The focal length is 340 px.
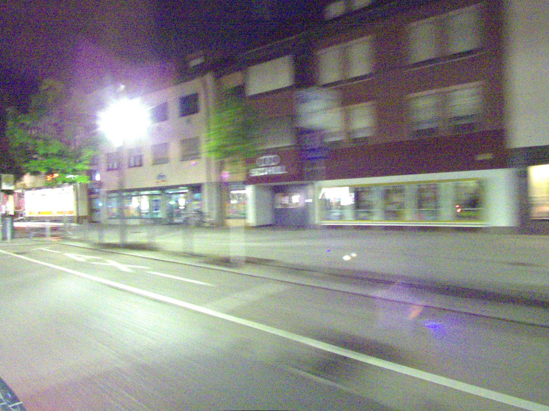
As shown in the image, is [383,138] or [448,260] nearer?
[448,260]

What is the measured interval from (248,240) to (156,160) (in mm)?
12485

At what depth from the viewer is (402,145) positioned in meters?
14.8

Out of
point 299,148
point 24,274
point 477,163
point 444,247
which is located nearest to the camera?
point 24,274

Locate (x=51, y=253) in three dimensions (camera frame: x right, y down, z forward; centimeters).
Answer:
(-743, 155, 1110)

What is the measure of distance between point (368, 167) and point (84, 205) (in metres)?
24.8

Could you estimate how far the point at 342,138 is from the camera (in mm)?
16410

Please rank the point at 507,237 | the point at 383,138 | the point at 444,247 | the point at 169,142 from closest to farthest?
the point at 444,247
the point at 507,237
the point at 383,138
the point at 169,142

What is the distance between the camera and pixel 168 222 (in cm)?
2484

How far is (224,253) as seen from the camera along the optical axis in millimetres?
10382

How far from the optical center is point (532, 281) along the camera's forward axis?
20.8 feet

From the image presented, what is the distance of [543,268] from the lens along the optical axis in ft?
24.9

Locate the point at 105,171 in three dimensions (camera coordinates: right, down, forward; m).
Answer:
(-13.41, -2.66, 26.51)

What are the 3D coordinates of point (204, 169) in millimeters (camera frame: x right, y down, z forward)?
(-4321, -2161, 20877)

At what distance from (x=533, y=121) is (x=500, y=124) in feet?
3.22

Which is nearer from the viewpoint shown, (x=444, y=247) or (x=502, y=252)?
(x=502, y=252)

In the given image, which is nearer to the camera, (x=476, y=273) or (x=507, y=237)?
(x=476, y=273)

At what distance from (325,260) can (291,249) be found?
253 cm

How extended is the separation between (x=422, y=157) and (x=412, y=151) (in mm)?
466

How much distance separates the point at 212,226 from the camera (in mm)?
20507

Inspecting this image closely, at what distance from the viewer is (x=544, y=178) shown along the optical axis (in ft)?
42.4

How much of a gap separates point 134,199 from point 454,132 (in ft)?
71.9

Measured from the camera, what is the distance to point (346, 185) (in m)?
16.2
